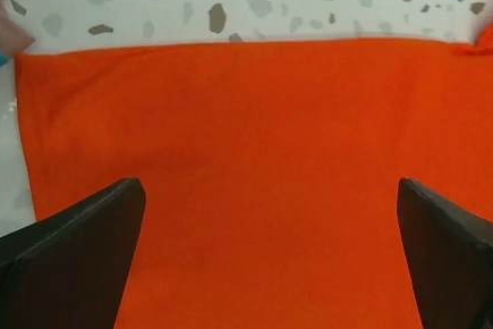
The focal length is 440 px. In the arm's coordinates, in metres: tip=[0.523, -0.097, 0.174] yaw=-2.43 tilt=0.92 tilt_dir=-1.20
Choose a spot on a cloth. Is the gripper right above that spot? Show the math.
Cloth: pixel (271, 150)
Where the gripper would land: (180, 152)
Error right in the picture ≈ 0.065 m
Error up in the picture ≈ 0.000 m
Picture right, in the arm's axes = (cos(yaw), sin(yaw)) = (cos(-2.43), sin(-2.43)) = (-0.757, -0.653)
Picture up, in the arm's axes = (-sin(yaw), cos(yaw)) = (0.653, -0.757)
Move = error right × picture right + error up × picture up = 0.065 × (-0.757, -0.653) + 0.000 × (0.653, -0.757) = (-0.049, -0.042) m
Goal = tip + move = (0.523, -0.097) + (-0.049, -0.042) = (0.474, -0.139) m
Distance to move = √((-0.049)² + (-0.042)²) = 0.065 m
Lined up (within 0.02 m)? 0.065 ≥ 0.02, so no
